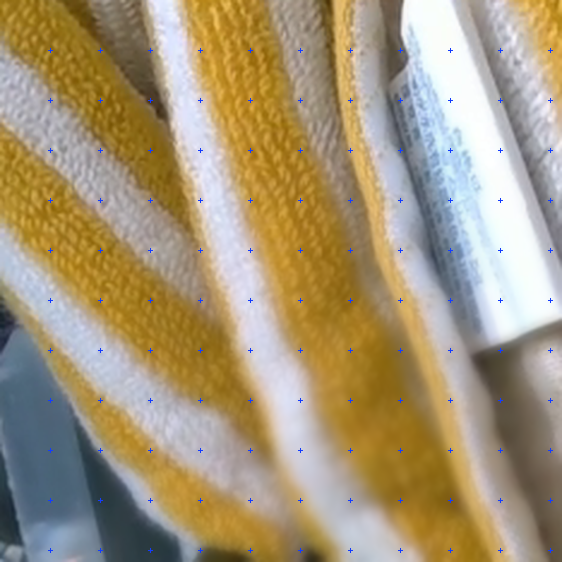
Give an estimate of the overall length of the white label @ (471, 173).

about 40 millimeters

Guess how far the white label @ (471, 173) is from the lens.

about 104 millimeters

